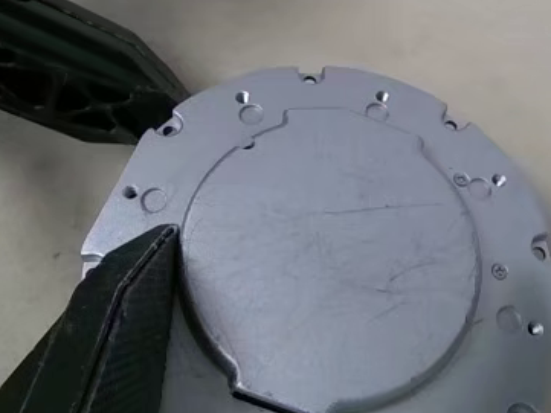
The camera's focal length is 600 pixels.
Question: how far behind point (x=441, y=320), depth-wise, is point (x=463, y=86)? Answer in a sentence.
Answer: It's 6.5 centimeters deeper.

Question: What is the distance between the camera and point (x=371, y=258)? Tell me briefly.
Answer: 10.4 centimeters or so.

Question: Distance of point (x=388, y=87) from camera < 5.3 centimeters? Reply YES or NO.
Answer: NO

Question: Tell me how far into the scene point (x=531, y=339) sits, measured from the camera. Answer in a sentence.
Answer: Point (x=531, y=339) sits about 10.2 centimeters away.

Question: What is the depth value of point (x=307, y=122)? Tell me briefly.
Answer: 11.9 centimeters, roughly.

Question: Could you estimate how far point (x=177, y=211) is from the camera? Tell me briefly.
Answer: Roughly 11.2 centimeters.

